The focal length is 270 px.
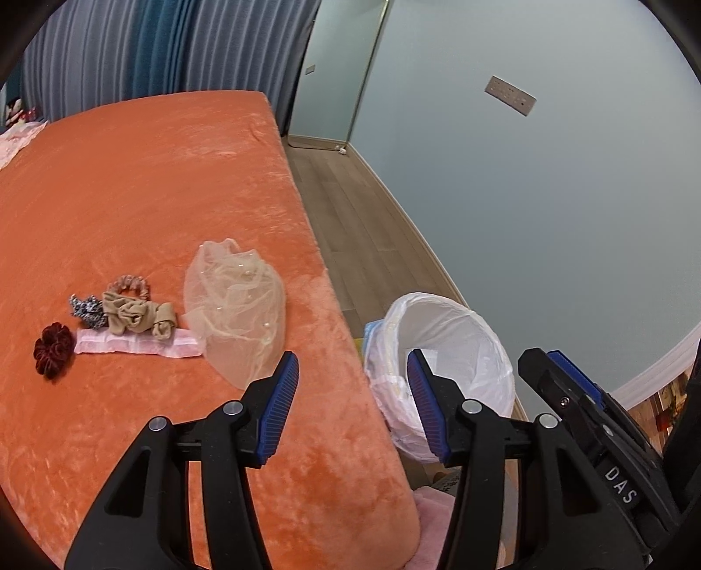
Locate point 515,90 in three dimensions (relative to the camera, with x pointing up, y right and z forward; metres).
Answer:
(0.778, 0.657, 0.719)

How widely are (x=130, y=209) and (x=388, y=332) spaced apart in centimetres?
53.5

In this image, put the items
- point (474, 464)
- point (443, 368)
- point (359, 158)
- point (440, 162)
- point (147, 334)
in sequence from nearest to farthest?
point (474, 464) < point (147, 334) < point (443, 368) < point (440, 162) < point (359, 158)

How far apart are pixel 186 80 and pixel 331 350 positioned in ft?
6.265

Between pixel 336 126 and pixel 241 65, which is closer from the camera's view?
pixel 241 65

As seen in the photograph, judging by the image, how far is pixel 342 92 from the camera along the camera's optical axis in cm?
166.0

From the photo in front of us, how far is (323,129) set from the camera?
184.7 centimetres

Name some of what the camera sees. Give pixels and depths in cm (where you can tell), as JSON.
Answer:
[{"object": "patterned scrunchie", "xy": [88, 309]}, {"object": "white-lined trash bin", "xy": [447, 351], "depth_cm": 50.2}, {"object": "dark red scrunchie", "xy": [54, 349]}, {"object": "orange bed", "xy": [145, 211], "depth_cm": 40.0}, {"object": "pink wrapper strip", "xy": [140, 344], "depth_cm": 26.2}, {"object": "pink scrunchie", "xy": [129, 285], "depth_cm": 29.8}]

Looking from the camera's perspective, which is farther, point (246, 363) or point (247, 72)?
point (247, 72)

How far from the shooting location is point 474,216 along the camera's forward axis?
1.060 meters

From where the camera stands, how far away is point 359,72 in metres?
1.561

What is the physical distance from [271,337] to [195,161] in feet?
1.740

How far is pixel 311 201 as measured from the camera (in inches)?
55.25

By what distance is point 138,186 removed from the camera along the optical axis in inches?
17.05

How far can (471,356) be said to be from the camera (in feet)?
1.524

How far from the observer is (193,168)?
0.518 meters

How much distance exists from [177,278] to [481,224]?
1.098 metres

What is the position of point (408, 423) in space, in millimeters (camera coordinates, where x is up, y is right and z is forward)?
(-164, 68, 285)
